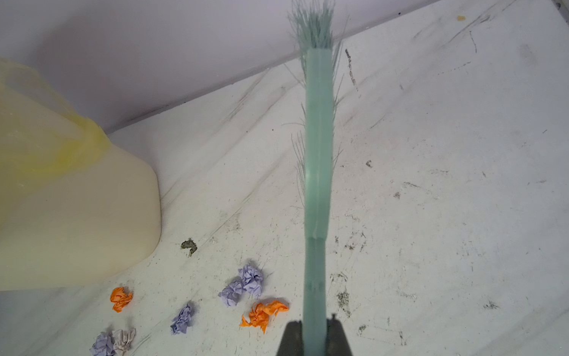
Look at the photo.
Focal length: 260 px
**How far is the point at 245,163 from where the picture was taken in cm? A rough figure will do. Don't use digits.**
Forty-three centimetres.

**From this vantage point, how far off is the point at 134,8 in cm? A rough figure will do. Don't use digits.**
Forty-two centimetres.

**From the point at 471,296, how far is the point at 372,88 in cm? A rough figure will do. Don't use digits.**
Twenty-nine centimetres.

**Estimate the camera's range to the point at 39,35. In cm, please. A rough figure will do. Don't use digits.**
Forty-five centimetres.

